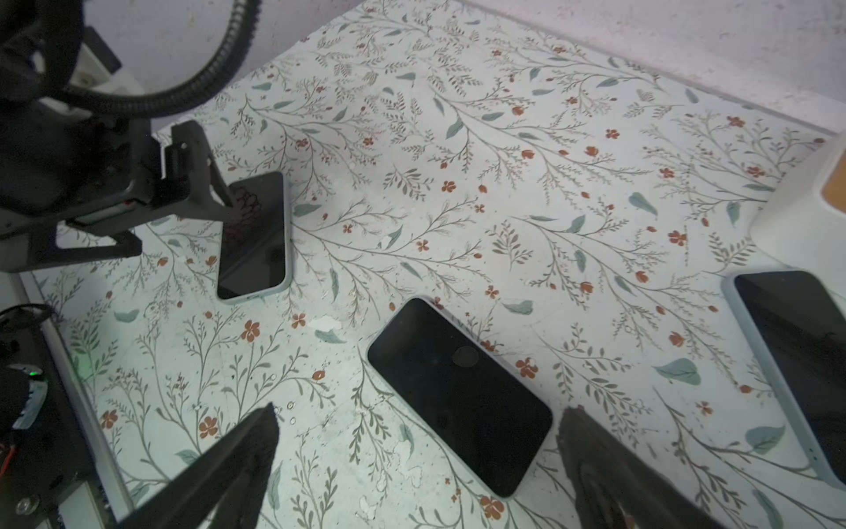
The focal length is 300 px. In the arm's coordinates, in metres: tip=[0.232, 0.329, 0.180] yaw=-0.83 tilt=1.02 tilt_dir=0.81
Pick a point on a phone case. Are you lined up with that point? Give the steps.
Phone case: pixel (444, 313)
Going straight down, the gripper lands at: (443, 443)
Offset right in the image ≈ 0.005 m
Offset up in the image ≈ 0.099 m
Image right, in the arm's axes = (cos(yaw), sin(yaw)) = (cos(-0.83), sin(-0.83)) = (0.675, -0.738)
Image up, in the arm's axes = (-sin(yaw), cos(yaw)) = (0.738, 0.675)
Move = offset right × image right + offset up × image up = 0.005 × (0.675, -0.738) + 0.099 × (0.738, 0.675) = (0.076, 0.063) m
Goal = tip + move = (0.232, 0.329) + (0.076, 0.063) = (0.308, 0.392) m
Length of the move = √(0.076² + 0.063²) = 0.099 m
Lined up (within 0.02 m)? 0.099 ≥ 0.02, so no
